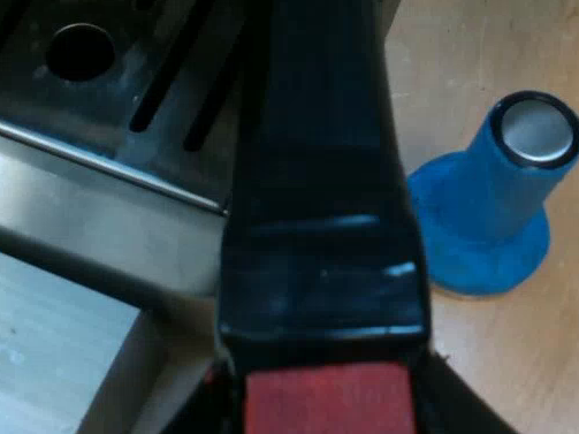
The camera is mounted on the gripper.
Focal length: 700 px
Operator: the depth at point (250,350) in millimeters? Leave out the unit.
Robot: 84
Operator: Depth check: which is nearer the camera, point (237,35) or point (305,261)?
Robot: point (305,261)
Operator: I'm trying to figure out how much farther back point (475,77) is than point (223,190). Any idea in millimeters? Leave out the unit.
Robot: 83
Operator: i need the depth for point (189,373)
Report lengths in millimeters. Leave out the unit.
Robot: 218
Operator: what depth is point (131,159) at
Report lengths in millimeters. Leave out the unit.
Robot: 182
